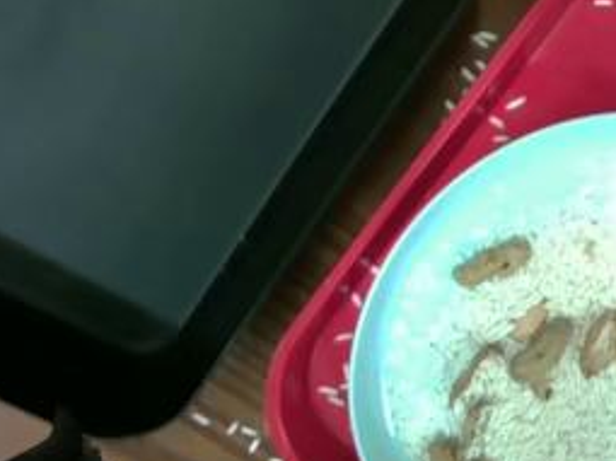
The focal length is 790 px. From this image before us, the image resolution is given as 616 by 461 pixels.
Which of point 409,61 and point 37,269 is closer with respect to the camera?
point 409,61

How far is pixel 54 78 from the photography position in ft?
0.835

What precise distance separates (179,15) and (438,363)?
0.144 meters

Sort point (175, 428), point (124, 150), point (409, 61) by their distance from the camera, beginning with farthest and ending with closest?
point (175, 428), point (124, 150), point (409, 61)

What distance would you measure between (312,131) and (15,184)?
0.091m

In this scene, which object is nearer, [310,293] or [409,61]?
[409,61]

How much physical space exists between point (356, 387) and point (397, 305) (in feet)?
0.102

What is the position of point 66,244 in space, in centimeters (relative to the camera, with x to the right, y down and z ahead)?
(-7.3, 0.4, 26.9)

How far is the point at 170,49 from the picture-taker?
25.1cm

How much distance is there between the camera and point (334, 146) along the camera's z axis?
0.252 metres

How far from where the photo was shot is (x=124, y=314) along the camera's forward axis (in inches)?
10.86

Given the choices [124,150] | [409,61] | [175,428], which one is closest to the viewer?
[409,61]

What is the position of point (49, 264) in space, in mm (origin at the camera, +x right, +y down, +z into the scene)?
(-78, 10, 271)

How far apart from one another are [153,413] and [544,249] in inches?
5.44

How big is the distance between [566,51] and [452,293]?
0.092 m

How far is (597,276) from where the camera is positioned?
272 millimetres

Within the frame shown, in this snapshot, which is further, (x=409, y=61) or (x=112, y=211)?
(x=112, y=211)

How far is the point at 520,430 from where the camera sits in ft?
0.949

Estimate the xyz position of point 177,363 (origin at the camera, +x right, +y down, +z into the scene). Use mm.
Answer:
(-40, 43, 271)

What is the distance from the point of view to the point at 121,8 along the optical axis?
0.248 m

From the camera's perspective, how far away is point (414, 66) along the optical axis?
23.7 cm

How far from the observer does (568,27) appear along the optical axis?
24.8 cm

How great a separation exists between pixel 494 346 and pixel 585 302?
0.123 ft
